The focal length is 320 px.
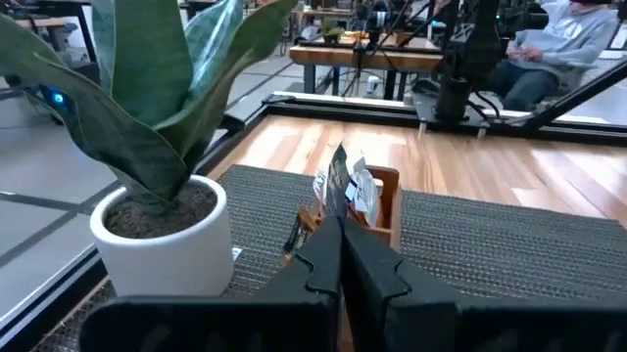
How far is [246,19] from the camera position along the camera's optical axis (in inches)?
5.62

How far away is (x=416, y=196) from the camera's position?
40.8cm

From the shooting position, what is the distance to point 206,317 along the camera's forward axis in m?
0.033

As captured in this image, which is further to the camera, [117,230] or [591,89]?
[591,89]

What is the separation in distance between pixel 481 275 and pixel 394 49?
5.194 ft

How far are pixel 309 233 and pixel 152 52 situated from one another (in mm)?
161

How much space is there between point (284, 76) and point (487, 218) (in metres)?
3.779

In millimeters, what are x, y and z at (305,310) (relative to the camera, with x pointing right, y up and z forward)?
(-1, -14, 33)

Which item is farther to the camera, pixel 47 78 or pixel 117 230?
pixel 117 230

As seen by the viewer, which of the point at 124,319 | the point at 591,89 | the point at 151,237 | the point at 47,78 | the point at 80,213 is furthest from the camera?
the point at 80,213

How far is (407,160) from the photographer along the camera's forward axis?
1.645 feet

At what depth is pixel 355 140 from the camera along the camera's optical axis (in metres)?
0.572

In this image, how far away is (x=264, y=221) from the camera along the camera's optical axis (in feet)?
1.163

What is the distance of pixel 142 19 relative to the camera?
0.551ft

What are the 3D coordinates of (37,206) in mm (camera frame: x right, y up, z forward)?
(-1684, -166, 1900)

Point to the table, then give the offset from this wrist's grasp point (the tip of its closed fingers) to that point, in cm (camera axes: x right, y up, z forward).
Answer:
[558,150], offset (41.7, 7.1, 44.3)

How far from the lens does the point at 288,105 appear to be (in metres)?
0.688

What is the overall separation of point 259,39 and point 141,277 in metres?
0.175
